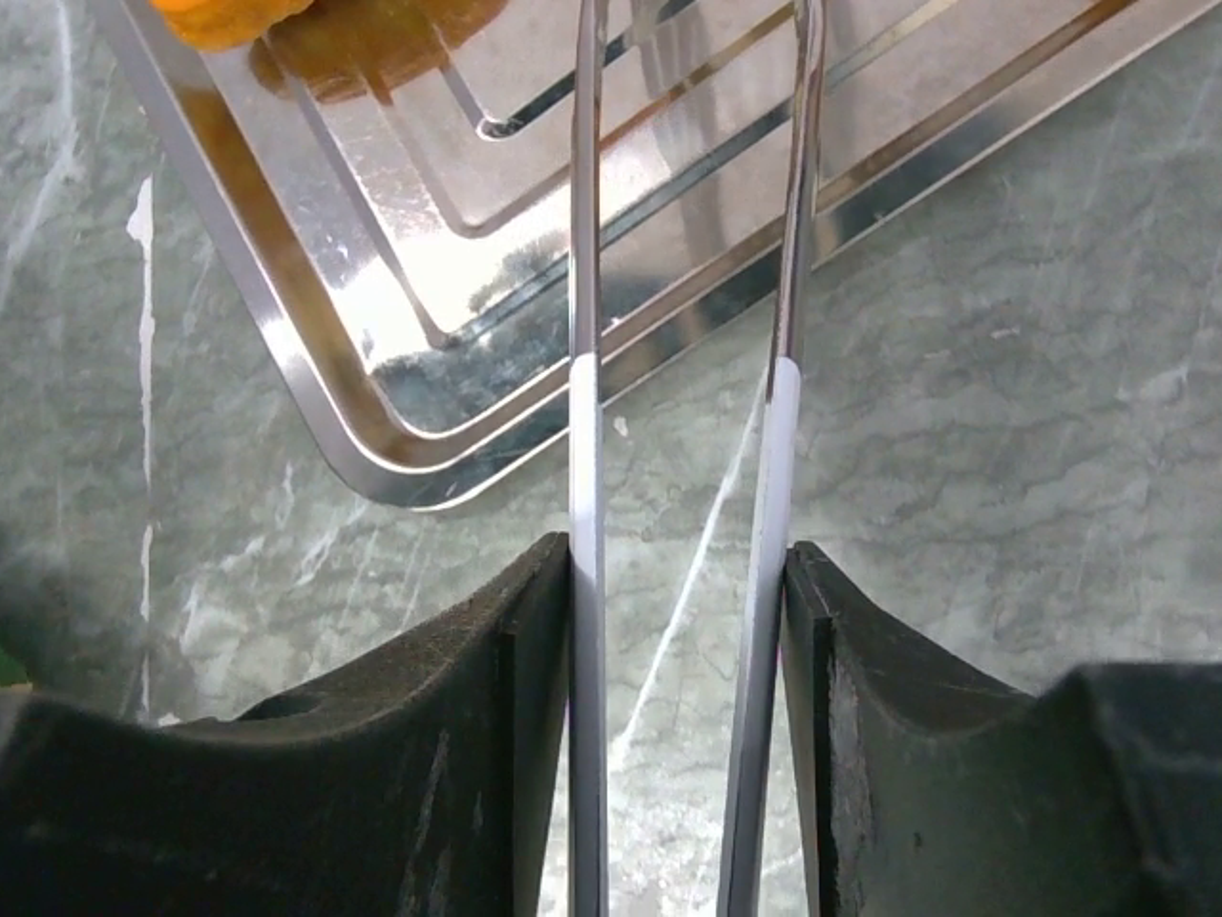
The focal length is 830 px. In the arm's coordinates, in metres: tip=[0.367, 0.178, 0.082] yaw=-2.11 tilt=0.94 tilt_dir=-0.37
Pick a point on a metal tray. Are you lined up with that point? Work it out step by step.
Metal tray: pixel (363, 134)
Going straight down, the gripper lands at: (758, 538)
Offset right in the picture ≈ -0.119 m
Offset up in the picture ≈ 0.121 m
Picture right, in the arm's axes = (cos(yaw), sin(yaw)) = (cos(-2.11), sin(-2.11)) = (-0.513, -0.858)
Picture up, in the arm's axes = (-sin(yaw), cos(yaw)) = (0.858, -0.513)
Move = offset right * picture right + offset up * picture up = -0.119 * (-0.513, -0.858) + 0.121 * (0.858, -0.513) = (0.165, 0.040) m
Goal = tip + move = (0.367, 0.178) + (0.165, 0.040) = (0.532, 0.218) m
Length of the move = sqrt(0.165^2 + 0.040^2) = 0.170 m
Lined up (within 0.02 m)? 0.170 >= 0.02, so no
